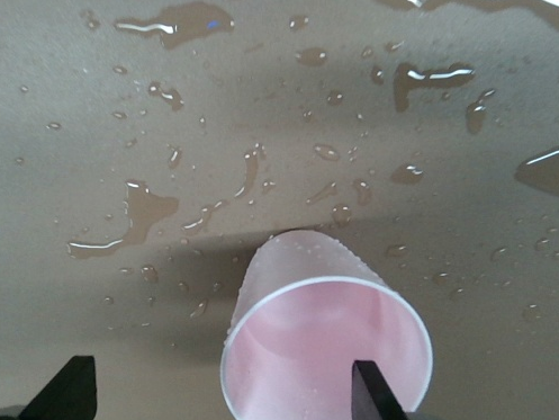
<question>Please verify whether the lens is less than 4 in from the pink cup at [324, 351]. If it isn't there, say absent.</question>
<answer>nope</answer>
<question>Work out how far point [107, 123] is from the camera's viewpoint. Use inches.</question>
<answer>8.2 in</answer>
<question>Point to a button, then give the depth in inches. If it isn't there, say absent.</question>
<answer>absent</answer>
